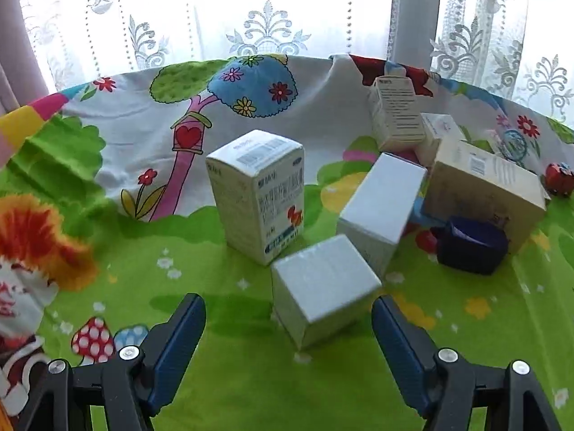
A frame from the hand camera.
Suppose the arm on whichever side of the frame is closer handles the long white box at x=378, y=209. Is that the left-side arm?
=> no
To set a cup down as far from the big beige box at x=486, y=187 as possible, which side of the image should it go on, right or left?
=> left
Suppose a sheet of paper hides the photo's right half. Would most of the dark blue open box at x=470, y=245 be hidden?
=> yes
